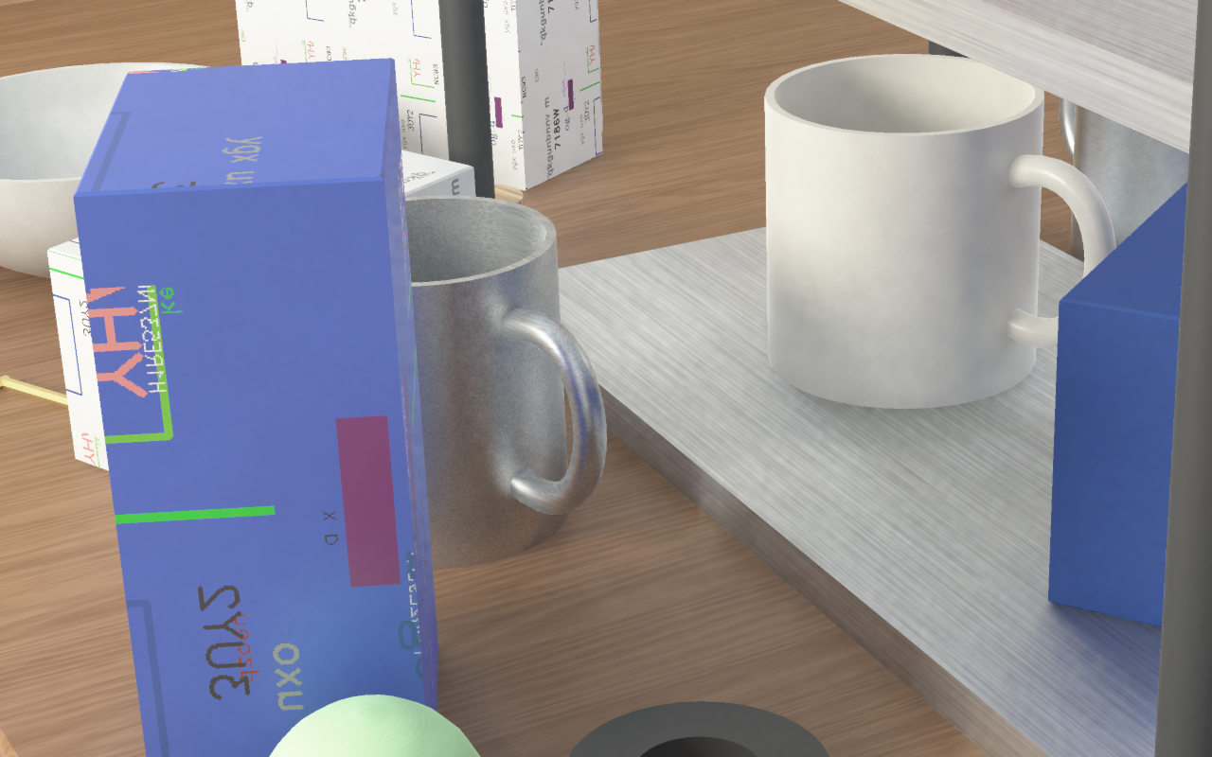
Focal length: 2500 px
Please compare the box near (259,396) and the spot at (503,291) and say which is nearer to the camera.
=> Between the box near (259,396) and the spot at (503,291), the one more in the foreground is the box near (259,396).
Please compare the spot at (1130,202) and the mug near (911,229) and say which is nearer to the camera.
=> Between the spot at (1130,202) and the mug near (911,229), the one more in the foreground is the mug near (911,229).
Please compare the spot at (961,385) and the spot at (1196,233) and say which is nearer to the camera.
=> Between the spot at (961,385) and the spot at (1196,233), the one more in the foreground is the spot at (1196,233).
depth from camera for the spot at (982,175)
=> The depth of the spot at (982,175) is 31.2 inches.
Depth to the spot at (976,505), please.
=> The spot at (976,505) appears at a camera distance of 29.7 inches.
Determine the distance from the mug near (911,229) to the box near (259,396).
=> A straight line from the mug near (911,229) to the box near (259,396) would be 11.2 inches long.
